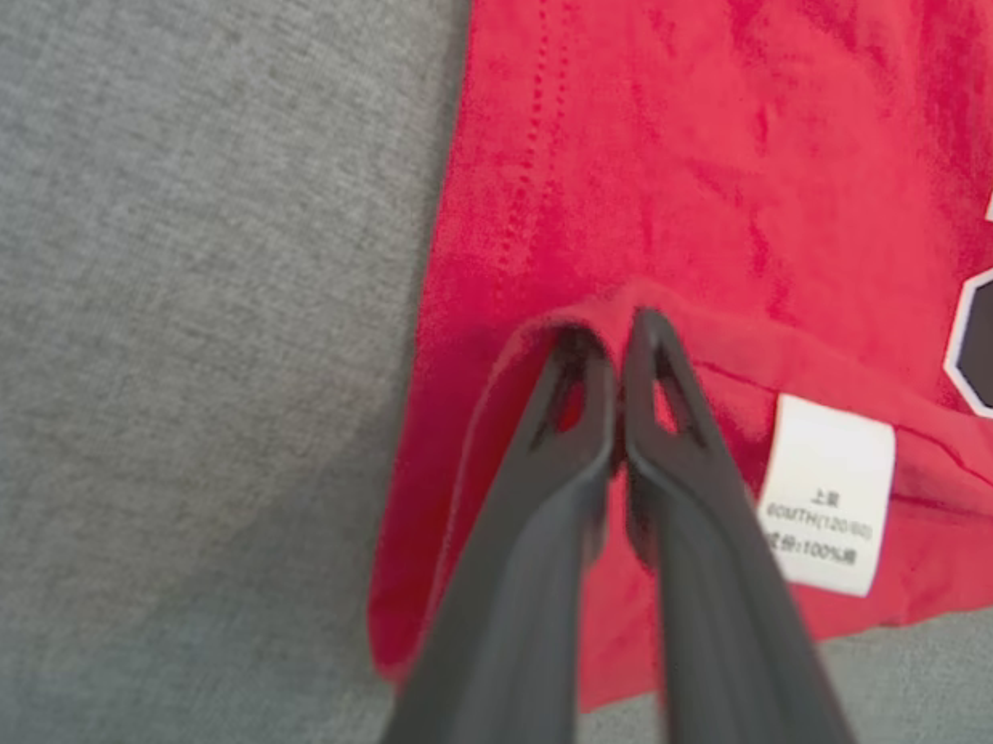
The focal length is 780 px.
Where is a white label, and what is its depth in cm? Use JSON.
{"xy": [826, 515], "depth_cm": 14.0}
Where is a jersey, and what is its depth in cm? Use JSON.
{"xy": [749, 60], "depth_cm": 15.0}
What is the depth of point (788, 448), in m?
0.140
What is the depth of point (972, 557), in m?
0.189
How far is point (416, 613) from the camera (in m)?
0.123
